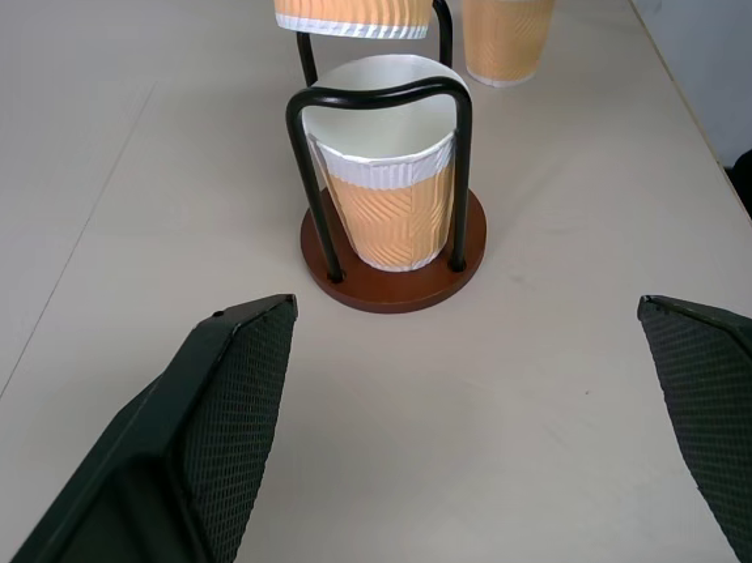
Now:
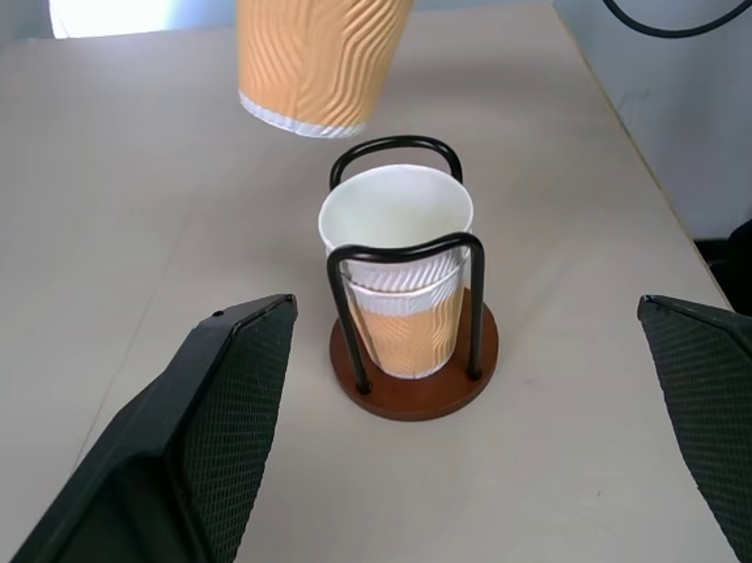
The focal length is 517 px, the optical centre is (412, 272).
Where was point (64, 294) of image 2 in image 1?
[14, 182]
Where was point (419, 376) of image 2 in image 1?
[401, 270]
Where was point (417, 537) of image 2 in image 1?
[389, 431]
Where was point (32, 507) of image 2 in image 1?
out of view
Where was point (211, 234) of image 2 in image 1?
[175, 120]
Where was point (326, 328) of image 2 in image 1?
[298, 217]
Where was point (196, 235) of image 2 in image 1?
[160, 121]
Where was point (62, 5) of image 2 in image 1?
out of view
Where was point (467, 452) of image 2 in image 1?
[447, 346]
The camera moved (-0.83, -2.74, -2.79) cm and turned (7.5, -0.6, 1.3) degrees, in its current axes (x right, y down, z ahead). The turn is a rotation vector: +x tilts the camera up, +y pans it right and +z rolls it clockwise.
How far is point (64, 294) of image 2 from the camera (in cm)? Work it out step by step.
Match in image 1: (14, 182)
Lens distortion: too large to triangulate
Depth by eye ~ 38.5 cm
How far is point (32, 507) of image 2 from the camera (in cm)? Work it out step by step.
Match in image 1: out of view, so can't triangulate
Depth by eye ~ 27.6 cm
